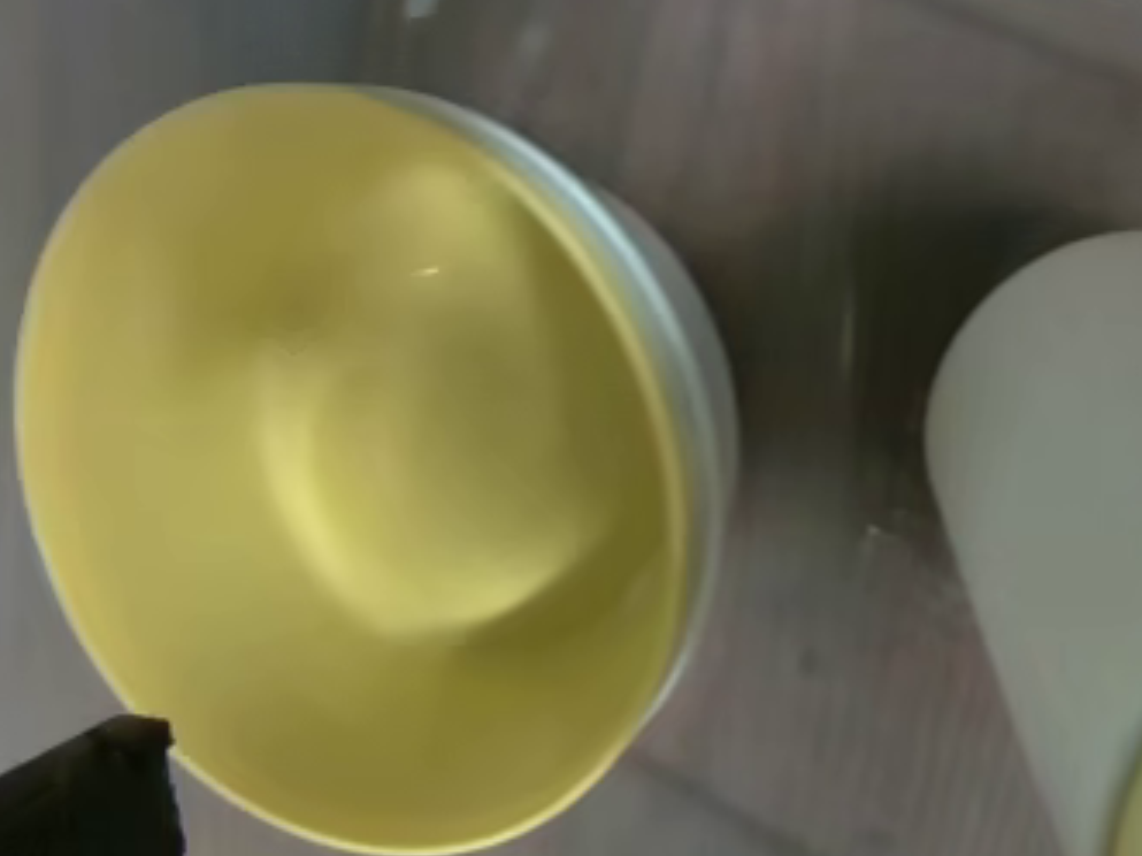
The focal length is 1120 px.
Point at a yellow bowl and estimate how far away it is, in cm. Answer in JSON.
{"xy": [367, 464], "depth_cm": 22.4}
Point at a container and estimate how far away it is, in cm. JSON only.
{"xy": [905, 15], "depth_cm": 18.6}
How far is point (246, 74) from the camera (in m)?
0.235
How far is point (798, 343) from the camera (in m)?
0.204
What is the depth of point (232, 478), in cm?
21.2
